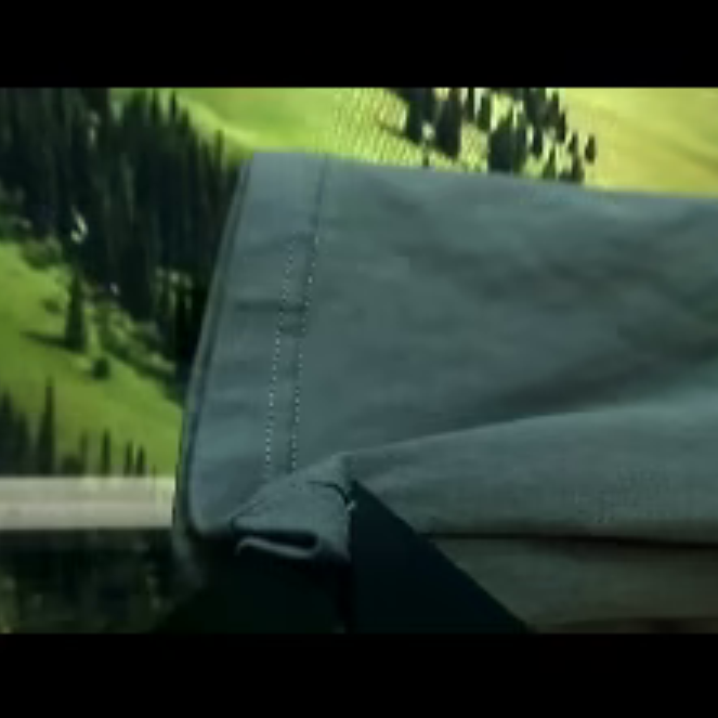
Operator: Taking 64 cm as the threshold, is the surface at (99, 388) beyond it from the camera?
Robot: no
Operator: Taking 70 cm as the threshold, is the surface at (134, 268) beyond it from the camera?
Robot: no
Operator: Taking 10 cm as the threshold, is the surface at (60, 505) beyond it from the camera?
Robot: yes
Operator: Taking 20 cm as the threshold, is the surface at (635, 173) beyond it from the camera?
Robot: yes
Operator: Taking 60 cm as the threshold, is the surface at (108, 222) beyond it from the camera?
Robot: no
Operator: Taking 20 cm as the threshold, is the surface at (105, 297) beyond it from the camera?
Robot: yes
